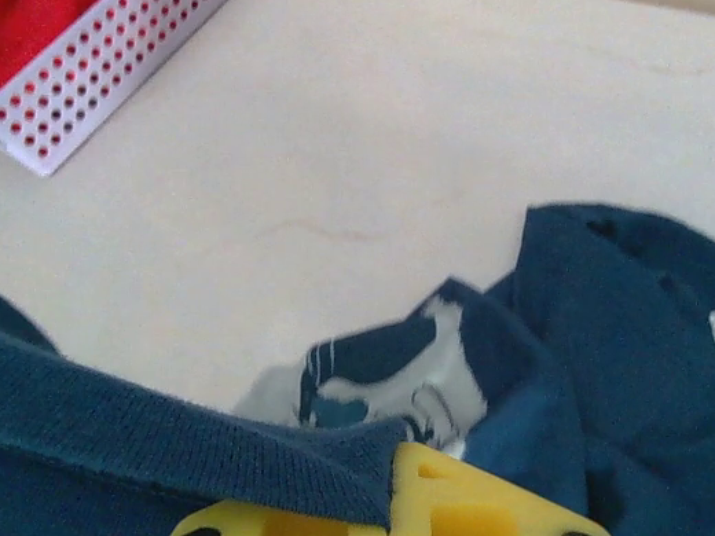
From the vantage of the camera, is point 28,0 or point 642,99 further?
point 28,0

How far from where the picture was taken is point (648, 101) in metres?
0.384

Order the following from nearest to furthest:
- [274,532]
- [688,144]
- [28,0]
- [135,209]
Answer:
1. [274,532]
2. [688,144]
3. [135,209]
4. [28,0]

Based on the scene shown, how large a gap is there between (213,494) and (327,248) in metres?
0.321

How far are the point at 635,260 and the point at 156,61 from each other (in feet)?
1.438

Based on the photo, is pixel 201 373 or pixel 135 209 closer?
pixel 201 373

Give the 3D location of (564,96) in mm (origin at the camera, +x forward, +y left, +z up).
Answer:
(401, -156, 129)

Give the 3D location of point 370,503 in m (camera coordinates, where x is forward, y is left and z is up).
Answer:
(0.068, -0.002, -0.030)

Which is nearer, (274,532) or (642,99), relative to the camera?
(274,532)

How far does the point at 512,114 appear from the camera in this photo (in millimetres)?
404

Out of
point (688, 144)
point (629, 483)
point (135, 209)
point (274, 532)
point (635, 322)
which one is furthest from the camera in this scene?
point (135, 209)

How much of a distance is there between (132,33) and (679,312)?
46.7 cm

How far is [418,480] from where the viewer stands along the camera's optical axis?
0.075m

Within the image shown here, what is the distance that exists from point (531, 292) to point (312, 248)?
15.6cm

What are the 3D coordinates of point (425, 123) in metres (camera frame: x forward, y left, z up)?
(0.418, -0.053, 0.112)

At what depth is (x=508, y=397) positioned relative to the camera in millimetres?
258

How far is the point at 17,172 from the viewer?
0.487m

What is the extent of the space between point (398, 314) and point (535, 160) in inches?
5.91

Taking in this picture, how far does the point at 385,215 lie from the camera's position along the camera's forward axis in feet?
1.271

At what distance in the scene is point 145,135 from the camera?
1.558ft

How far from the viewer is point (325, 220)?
1.299 feet

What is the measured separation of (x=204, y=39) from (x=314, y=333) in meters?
0.326

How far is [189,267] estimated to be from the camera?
403mm
